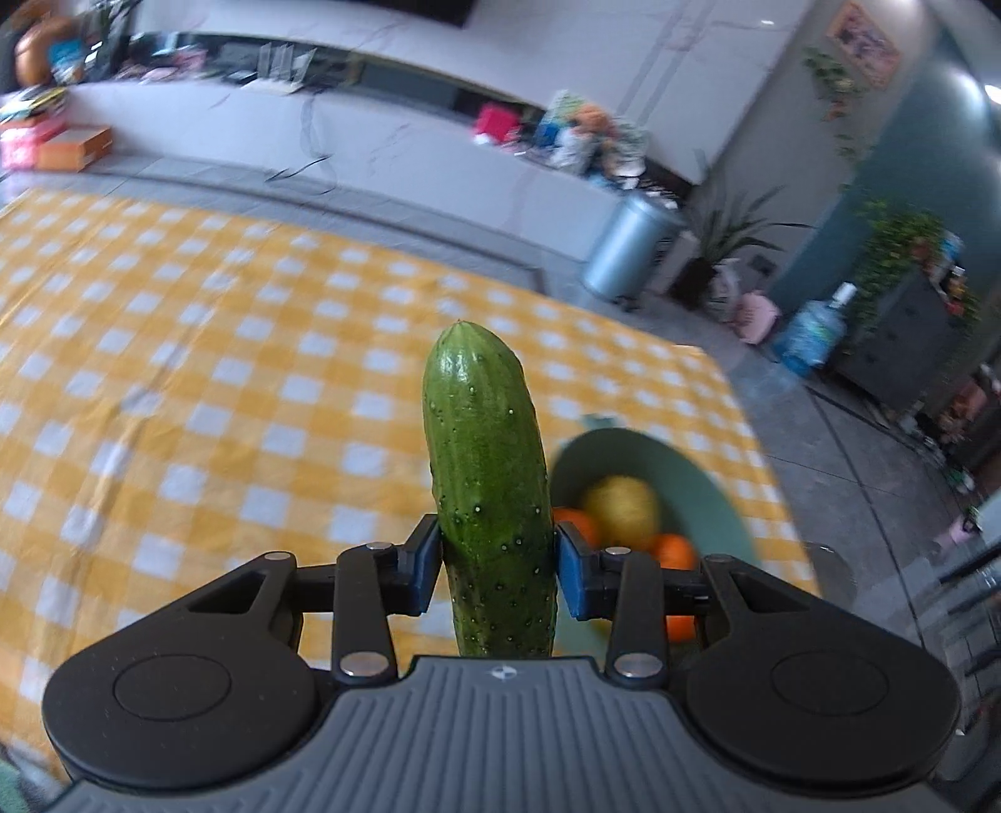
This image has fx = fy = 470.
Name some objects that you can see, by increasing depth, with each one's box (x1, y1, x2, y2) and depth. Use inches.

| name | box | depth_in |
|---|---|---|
| yellow fruit | [583, 476, 659, 550] | 13.2 |
| orange fruit | [651, 533, 699, 570] | 13.7 |
| green bowl | [550, 427, 760, 664] | 14.7 |
| white router | [241, 43, 317, 96] | 49.9 |
| red box | [474, 103, 520, 144] | 59.9 |
| metal trash can | [581, 192, 687, 301] | 62.5 |
| potted plant | [668, 186, 811, 310] | 70.9 |
| pink bag | [733, 291, 780, 345] | 79.5 |

